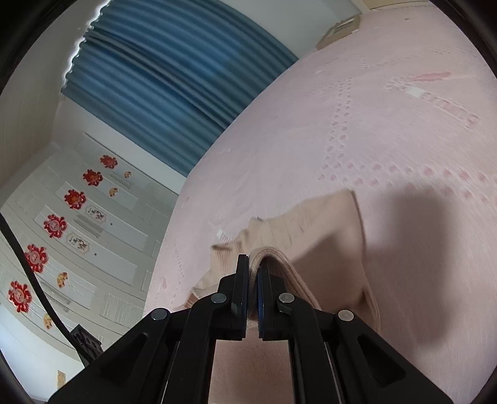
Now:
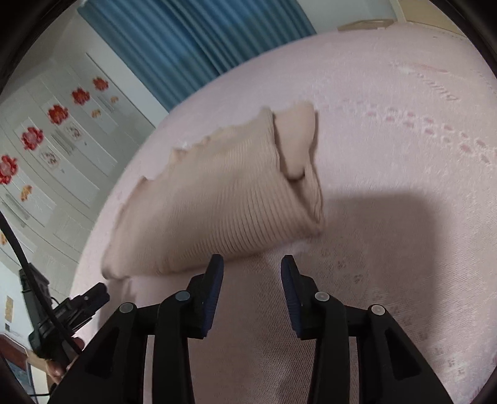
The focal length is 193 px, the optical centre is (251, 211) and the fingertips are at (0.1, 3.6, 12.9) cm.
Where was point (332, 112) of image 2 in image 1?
[369, 189]
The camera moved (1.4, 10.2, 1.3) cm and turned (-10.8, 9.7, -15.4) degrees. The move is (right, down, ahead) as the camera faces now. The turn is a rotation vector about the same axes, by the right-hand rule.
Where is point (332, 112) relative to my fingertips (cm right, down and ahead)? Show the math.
Same point in image 1: (369, 189)
Lens distortion: too large to triangulate
Estimated depth ≈ 22.0 cm
Right of the camera ≈ 11.0 cm
Down from the camera ≈ -13.5 cm
Offset = (right, down, depth) - fingertips = (11.0, -13.5, 22.0) - (0.1, 3.6, 12.9) = (10.9, -17.1, 9.1) cm
Between the fingers? no
